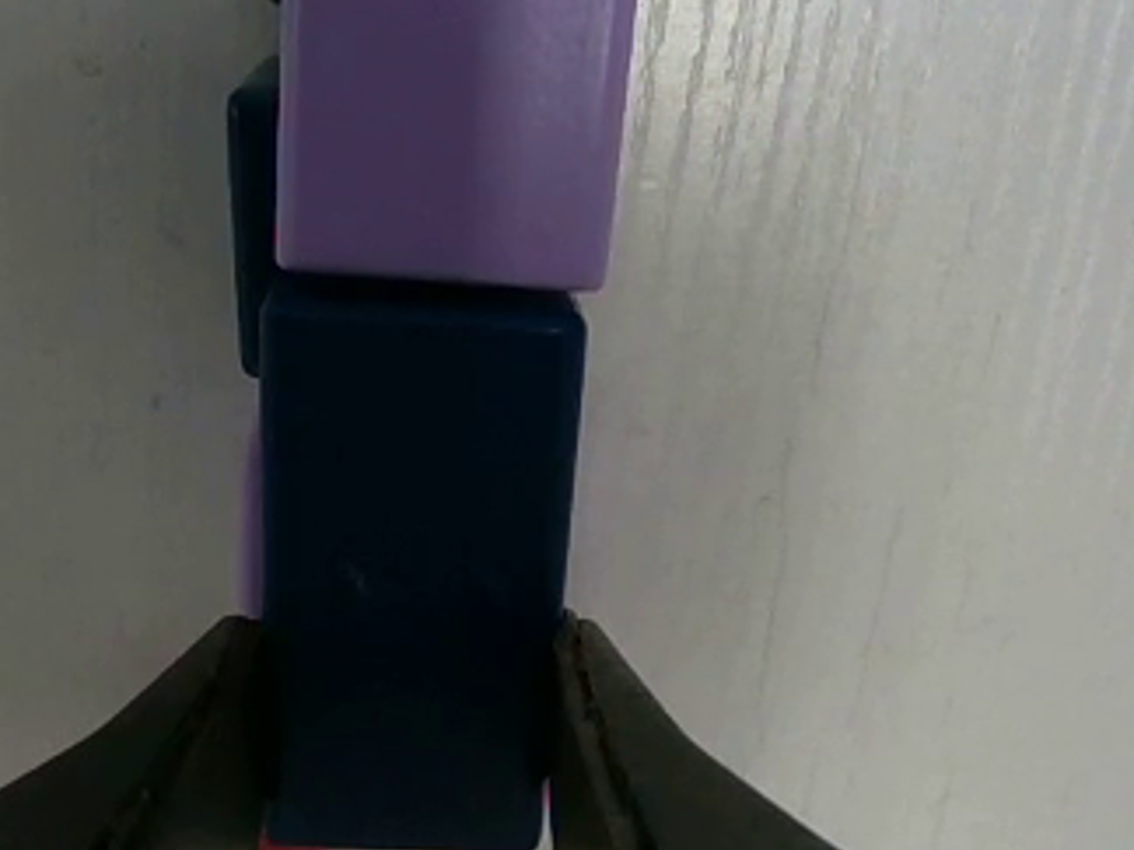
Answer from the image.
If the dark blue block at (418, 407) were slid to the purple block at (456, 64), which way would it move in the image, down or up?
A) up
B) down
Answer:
A
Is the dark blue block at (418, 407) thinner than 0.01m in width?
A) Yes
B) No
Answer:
B
